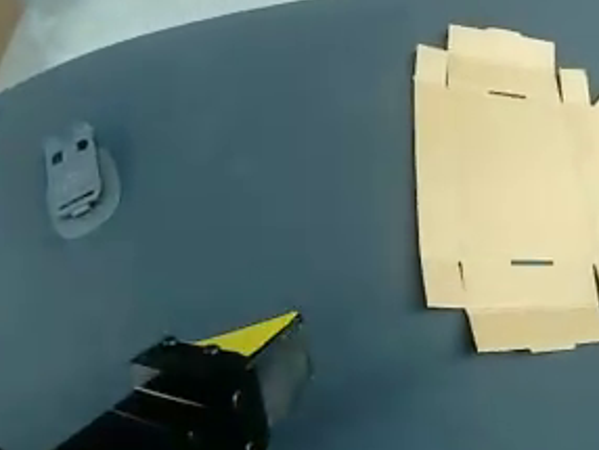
**Question:** Work out how much farther point 445,124 lies from the camera than point 457,346 does. [m] Format: JSON
**Answer:** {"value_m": 0.075}

**Question:** Need depth of point 495,394 from the camera. [m] Format: JSON
**Answer:** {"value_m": 0.322}

**Question:** When you look at this photo, can you tell me which of the two, point 233,76 or point 321,273, is positioned farther away from the camera that took it? Format: JSON
**Answer:** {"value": "point 233,76"}

**Question:** How far is point 233,76 to point 156,229 in m? Format: JSON
**Answer:** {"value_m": 0.174}

